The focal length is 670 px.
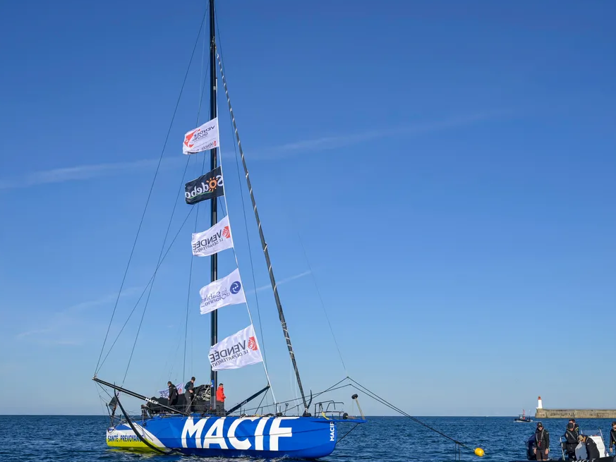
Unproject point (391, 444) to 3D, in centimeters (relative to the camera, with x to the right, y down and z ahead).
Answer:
(714, 1828, 5686)

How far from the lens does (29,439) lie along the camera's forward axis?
204 feet

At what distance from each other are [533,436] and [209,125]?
22600 mm

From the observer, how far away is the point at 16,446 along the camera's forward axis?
51.4 metres

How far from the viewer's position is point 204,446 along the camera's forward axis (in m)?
30.9

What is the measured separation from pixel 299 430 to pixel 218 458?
4908 millimetres

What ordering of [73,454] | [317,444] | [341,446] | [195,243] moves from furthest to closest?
[341,446]
[73,454]
[195,243]
[317,444]

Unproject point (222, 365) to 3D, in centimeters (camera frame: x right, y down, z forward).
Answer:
(-404, 637, 3200)

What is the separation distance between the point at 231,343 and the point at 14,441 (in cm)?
3726

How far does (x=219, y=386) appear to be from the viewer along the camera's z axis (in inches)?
1286

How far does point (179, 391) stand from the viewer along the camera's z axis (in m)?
33.5

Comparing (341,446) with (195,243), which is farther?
(341,446)

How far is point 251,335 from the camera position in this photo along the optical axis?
1222 inches

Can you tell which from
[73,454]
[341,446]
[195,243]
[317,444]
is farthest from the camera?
[341,446]

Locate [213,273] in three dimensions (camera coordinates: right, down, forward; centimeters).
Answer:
(-481, 216, 3440)

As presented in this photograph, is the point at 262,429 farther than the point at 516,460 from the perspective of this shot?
No

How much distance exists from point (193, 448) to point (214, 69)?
67.0ft

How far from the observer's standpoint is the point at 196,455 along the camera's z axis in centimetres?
3225

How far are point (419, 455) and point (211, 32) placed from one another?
29.3 meters

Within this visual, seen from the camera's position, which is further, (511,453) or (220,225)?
(511,453)

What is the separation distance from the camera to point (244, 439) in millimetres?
29710

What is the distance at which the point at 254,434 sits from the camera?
2945cm

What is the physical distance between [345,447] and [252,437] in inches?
930
